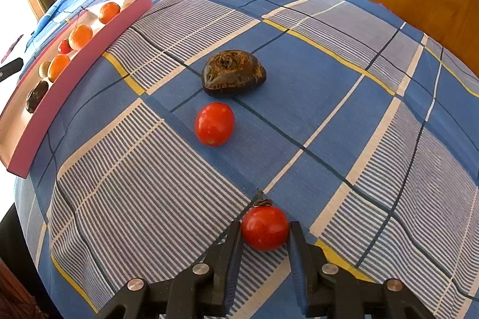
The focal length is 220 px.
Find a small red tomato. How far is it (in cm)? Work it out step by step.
Pixel: (265, 228)
Endpoints: (247, 211), (283, 244)
Span in the image = √((283 - 247)² + (244 - 211)²) = 49 px
True span ≈ 2.6 cm
Depth = focal length × true span / span in the image = 220 × 2.6 / 49 = 11.7 cm
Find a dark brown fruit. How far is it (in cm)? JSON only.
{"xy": [234, 73], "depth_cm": 14.5}
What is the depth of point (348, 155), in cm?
14.7
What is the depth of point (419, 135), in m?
0.158
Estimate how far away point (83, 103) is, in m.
0.150
